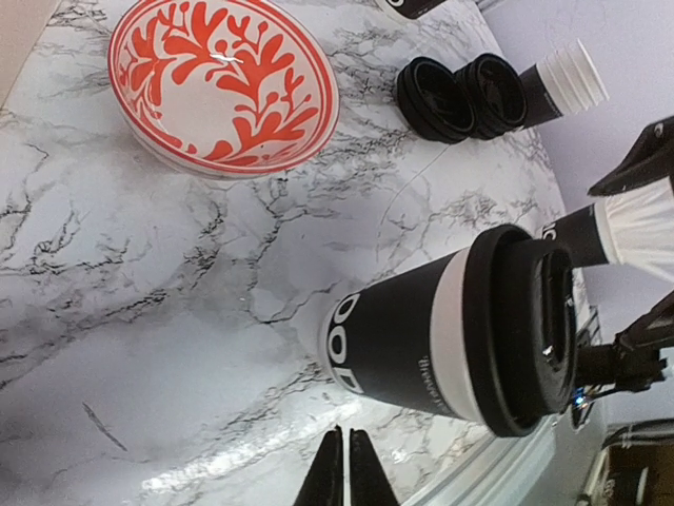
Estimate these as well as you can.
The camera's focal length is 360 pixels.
Which one is more in the foreground, the surface at x=146, y=36 or the surface at x=443, y=90?
The surface at x=146, y=36.
how much deeper in the frame is the surface at x=634, y=224 than the surface at x=190, y=443
0.181 m.
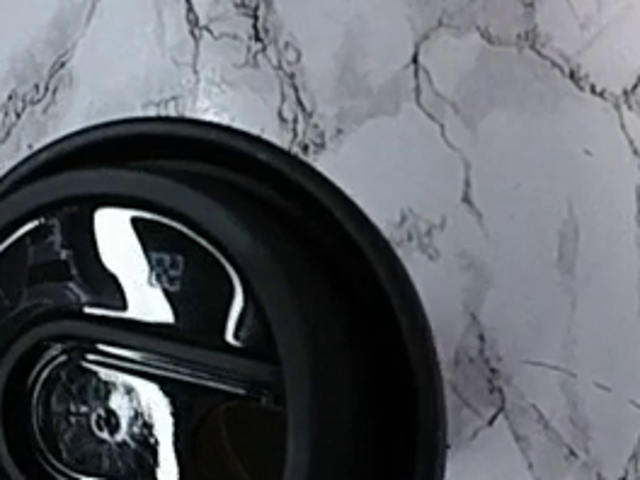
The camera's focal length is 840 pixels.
Which one is more in the foreground, the surface at x=423, y=207 or the surface at x=316, y=212?
The surface at x=316, y=212.
